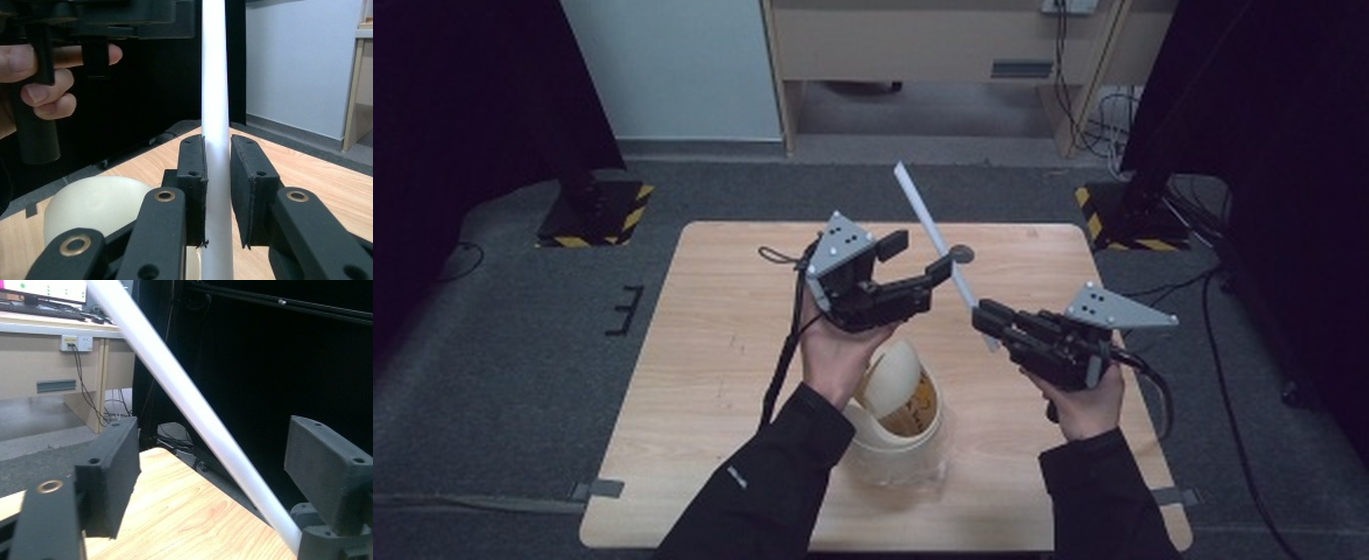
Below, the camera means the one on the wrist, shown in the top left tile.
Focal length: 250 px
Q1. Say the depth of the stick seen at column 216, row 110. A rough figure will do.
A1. Roughly 9 centimeters.

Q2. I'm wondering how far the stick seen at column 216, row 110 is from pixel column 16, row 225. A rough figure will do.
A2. About 56 centimeters, straight-line.

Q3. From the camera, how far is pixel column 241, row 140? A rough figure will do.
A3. Roughly 9 centimeters from the viewpoint.

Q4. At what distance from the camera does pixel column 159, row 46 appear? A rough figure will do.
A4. Around 148 centimeters.

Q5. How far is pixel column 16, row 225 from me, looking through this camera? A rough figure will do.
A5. Its depth is about 50 centimeters.

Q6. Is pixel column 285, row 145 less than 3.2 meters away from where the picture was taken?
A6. Yes

